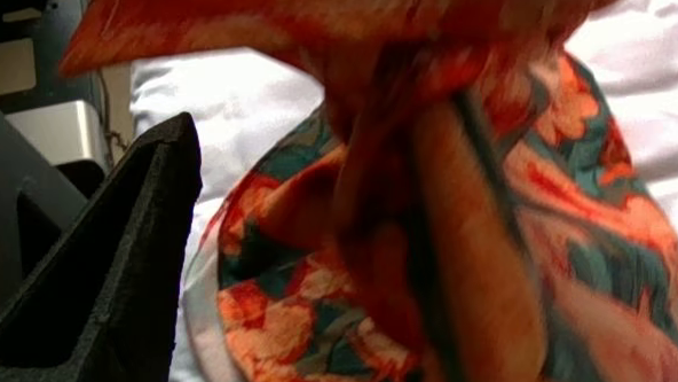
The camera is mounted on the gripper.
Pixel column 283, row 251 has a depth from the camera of 20.7 inches.
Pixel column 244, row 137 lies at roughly 22.5 inches from the camera.
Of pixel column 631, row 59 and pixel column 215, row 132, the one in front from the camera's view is pixel column 631, row 59.
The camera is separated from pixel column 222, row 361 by 20.3 inches.
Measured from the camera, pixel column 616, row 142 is 17.9 inches away.
